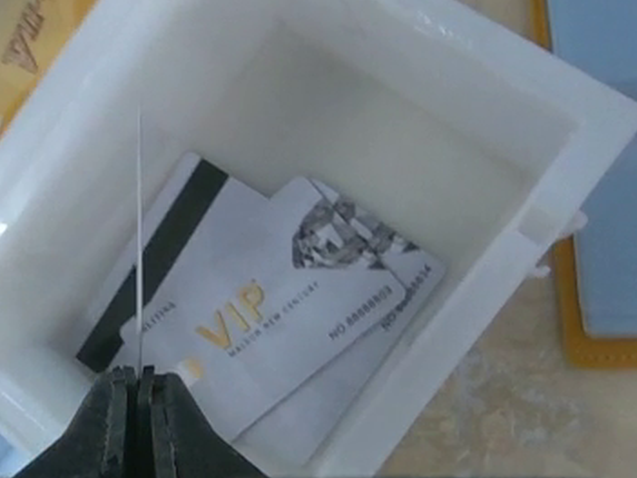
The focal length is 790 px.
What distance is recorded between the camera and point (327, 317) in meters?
0.267

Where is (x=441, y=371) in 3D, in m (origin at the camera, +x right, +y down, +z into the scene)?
(0.027, 0.031, 0.194)

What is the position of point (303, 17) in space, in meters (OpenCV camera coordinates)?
(-0.005, -0.071, 0.255)

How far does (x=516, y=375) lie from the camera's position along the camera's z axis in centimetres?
26.8

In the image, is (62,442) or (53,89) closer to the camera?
(62,442)

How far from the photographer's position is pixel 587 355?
264mm

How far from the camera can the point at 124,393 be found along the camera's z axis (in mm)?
120

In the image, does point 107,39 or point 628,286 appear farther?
point 628,286

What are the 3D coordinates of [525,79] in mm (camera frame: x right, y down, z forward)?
(47, -38, 199)

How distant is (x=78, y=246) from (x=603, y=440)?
17.3cm

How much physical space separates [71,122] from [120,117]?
0.050 ft

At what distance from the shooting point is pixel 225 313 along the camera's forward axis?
0.271 metres

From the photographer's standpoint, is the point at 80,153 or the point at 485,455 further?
the point at 485,455

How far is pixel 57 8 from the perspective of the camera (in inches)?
11.15

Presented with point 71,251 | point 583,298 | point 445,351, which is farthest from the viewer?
point 583,298

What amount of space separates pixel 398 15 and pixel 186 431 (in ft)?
0.443

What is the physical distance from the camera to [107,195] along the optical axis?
0.787 feet

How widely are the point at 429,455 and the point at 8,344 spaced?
0.461 ft

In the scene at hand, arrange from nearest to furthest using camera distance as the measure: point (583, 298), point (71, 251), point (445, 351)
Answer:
point (445, 351) → point (71, 251) → point (583, 298)

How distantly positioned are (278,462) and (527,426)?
0.079 metres

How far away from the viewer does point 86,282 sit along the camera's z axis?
0.264 meters

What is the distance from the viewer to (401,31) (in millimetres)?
213

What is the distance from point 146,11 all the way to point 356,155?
9.4cm
